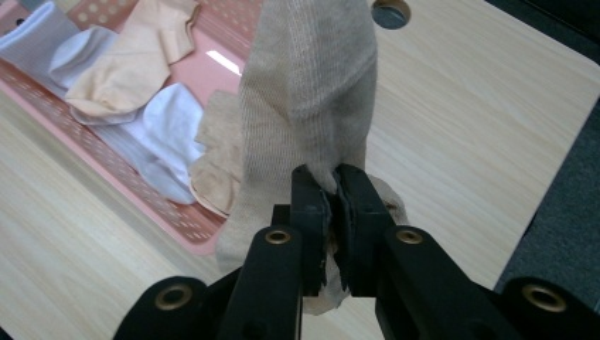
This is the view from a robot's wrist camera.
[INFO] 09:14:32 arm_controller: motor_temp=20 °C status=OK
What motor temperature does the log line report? The log line reports a motor temperature of 20 °C.
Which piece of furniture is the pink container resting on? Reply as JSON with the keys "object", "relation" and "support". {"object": "pink container", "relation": "on", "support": "table"}
i need the depth for the sock at (307, 91)
(Unit: millimeters) Just the number. 85
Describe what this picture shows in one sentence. A black gripper holds a beige-grey knitted sock above a light wood-grain table, beside a pink basket containing white and beige socks.
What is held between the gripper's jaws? A beige-grey sock
